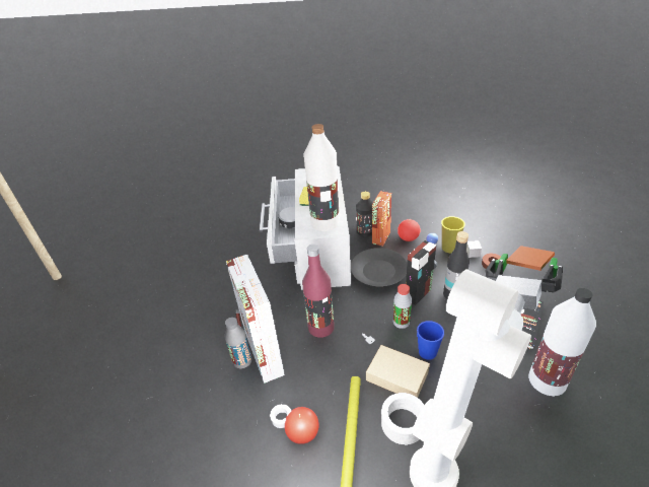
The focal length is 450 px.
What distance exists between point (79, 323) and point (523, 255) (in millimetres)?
1272

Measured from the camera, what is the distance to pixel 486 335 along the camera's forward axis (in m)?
0.697

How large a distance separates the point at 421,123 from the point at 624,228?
1.089 metres

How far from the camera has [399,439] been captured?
102.0 centimetres

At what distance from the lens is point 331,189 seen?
125.4 cm

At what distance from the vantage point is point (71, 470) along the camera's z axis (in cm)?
103.3

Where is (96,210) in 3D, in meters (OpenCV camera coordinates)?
(-0.948, -0.137, 1.878)

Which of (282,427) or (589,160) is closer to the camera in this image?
(282,427)

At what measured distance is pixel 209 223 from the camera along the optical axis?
1.752 m

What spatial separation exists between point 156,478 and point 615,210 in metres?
1.704

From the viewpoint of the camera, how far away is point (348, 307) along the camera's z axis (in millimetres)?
1365

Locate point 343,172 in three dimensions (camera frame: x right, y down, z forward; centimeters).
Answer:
(8.3, -31.0, 198.5)

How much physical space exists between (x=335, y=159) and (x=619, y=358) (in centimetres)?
90.4

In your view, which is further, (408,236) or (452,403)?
(408,236)

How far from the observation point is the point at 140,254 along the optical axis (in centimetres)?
163.3

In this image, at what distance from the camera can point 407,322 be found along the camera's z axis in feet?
4.194

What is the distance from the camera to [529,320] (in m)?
1.270

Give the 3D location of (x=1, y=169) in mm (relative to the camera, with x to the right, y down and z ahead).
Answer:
(-1590, -362, 2220)

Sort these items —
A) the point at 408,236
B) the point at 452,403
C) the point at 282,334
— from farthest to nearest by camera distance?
the point at 408,236 > the point at 282,334 > the point at 452,403

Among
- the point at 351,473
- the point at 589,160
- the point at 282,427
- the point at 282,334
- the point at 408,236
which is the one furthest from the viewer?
the point at 589,160

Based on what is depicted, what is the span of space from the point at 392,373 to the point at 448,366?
390 millimetres

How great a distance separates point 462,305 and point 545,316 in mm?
741
